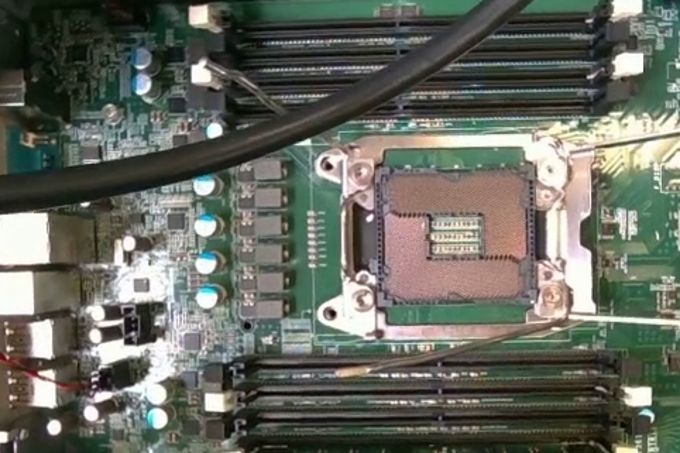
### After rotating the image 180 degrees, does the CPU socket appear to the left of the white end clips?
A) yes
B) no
A

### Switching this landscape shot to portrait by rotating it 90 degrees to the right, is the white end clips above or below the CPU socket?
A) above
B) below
A

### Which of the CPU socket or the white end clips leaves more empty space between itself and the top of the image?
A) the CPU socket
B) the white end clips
B

